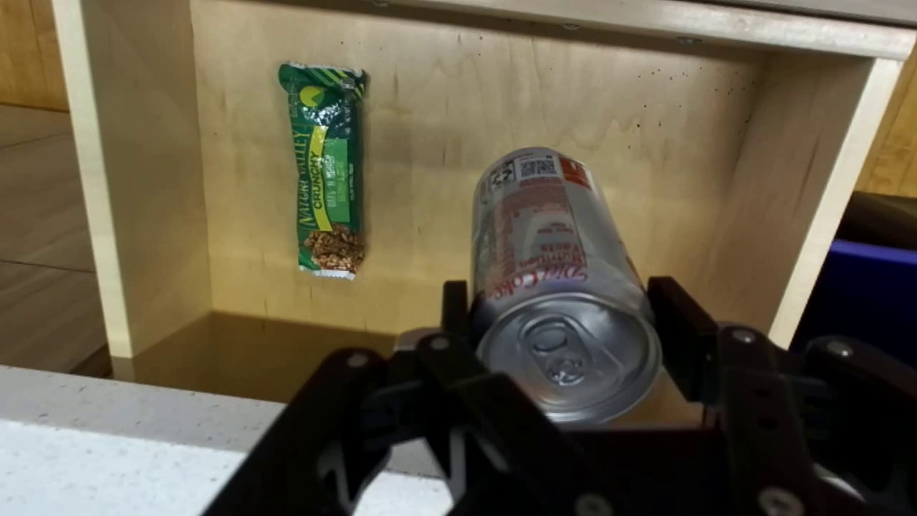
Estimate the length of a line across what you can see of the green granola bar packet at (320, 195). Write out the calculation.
True span ≈ 12.7 cm
Endpoints: (320, 276), (322, 66)
Span in the image = √((322 − 320)² + (276 − 66)²) = 210 px
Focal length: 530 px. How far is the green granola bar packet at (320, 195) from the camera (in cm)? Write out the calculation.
Distance = focal length × true span ÷ span in the image = 530 × 12.7 ÷ 210 = 32.1 cm
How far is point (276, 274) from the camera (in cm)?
36.4
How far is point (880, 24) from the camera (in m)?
0.202
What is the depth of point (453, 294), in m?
0.153
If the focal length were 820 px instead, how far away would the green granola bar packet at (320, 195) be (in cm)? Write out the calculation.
Distance = focal length × true span ÷ span in the image = 820 × 12.7 ÷ 210 = 49.6 cm
